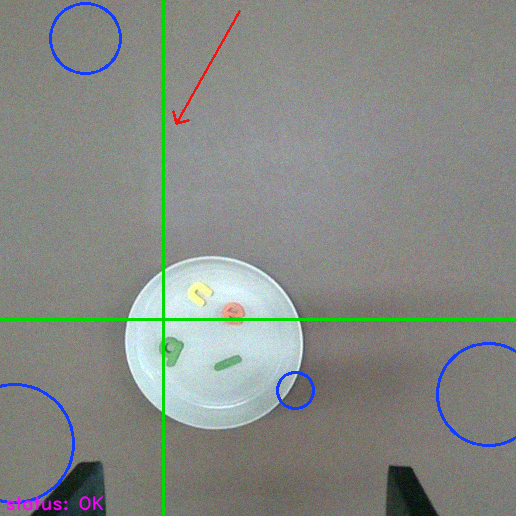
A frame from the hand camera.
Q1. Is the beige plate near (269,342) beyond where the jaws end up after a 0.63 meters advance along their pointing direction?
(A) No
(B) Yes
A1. A

